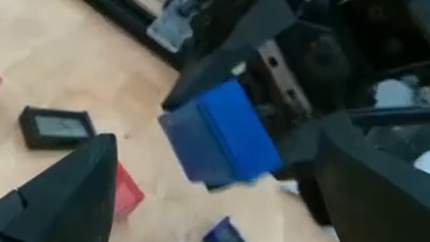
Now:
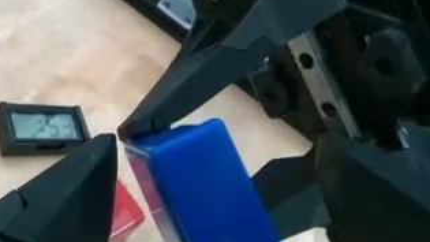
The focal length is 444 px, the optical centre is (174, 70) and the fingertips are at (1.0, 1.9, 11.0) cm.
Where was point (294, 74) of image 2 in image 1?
[264, 73]
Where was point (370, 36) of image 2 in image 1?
[314, 42]
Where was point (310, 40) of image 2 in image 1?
[274, 47]
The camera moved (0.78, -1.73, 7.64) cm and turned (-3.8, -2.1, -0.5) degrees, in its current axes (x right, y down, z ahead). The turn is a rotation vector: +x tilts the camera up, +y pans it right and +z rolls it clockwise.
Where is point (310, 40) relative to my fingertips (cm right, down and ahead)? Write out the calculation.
In image 1: (274, 47)
Lens distortion: small
Without the rotation = (274, 47) rotated by (3.8, 2.1, 0.5) degrees = (292, 18)
Parallax in y = 18 - 40 = -22 px
Pixels from centre = 18 - 70 = -52 px
Depth = (focal length * move down - pixels from centre * move ahead) / parallax = (444 * (-1.73) - (-52) * 7.64) / (-22) = (-768.12 - (-397.28)) / (-22) = -370.84 / (-22) = 16.9 cm
Right of the camera = (x - centre x) * depth / focal length = (310 - 174) * 16.9 / 444 = 5.2 cm
Down from the camera = (y - centre y) * depth / focal length = (40 - 70) * 16.9 / 444 = -1.1 cm
Offset = (right, down, depth) - fingertips = (5.2, -1.1, 16.9) - (1.0, 1.9, 11.0) = (4.2, -3.0, 5.9) cm
Is that point where the fingertips would close? no
